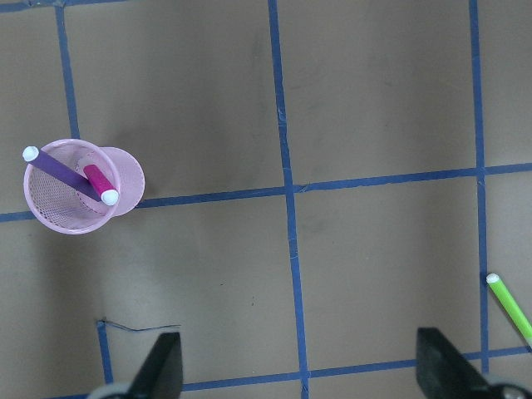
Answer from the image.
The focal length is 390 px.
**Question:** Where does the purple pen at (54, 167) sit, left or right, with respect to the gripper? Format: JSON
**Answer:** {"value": "left"}

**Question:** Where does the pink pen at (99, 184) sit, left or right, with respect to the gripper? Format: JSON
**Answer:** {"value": "left"}

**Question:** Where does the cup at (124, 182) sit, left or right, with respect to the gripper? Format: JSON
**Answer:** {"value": "left"}

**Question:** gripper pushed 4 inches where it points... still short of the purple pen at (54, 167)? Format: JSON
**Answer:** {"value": true}

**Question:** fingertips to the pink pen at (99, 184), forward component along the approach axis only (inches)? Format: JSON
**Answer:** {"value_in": 8.5}

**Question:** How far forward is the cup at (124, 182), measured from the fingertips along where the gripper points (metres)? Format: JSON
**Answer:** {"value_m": 0.246}

